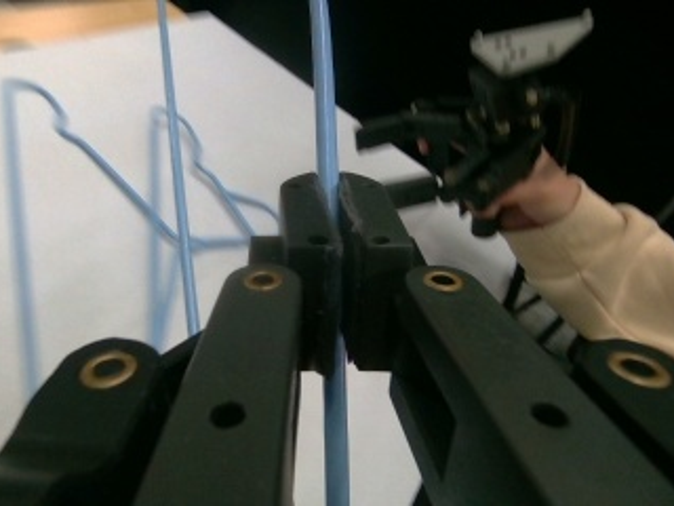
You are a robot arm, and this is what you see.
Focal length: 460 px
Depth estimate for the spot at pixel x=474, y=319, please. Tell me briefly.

That's 72 millimetres.

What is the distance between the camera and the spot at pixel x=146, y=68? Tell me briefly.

That's 462 millimetres.

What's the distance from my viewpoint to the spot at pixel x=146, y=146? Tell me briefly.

The camera is 383 millimetres from the spot at pixel x=146, y=146.

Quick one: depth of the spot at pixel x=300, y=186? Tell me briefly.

It's 113 millimetres away.

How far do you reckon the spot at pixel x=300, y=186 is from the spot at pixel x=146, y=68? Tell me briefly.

I'd say 436 millimetres.

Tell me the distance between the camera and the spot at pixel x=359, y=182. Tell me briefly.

That's 115 millimetres.

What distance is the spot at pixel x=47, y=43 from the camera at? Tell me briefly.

It's about 421 millimetres away.

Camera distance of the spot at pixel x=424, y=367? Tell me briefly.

It's about 79 millimetres away.

